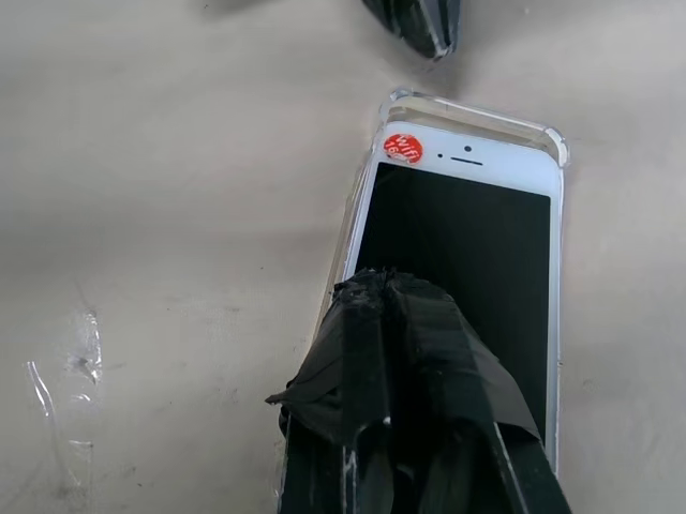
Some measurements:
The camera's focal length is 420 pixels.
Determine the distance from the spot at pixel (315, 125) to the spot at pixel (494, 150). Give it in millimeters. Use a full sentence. The real-world distance between the spot at pixel (315, 125) and the spot at pixel (494, 150) is approximately 54 millimeters.
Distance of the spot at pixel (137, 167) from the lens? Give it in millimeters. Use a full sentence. From the viewpoint of this photo, the spot at pixel (137, 167) is 122 millimeters away.
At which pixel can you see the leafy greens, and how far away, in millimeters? I can't spot any leafy greens.
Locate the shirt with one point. No shirt in view, so I can't say.
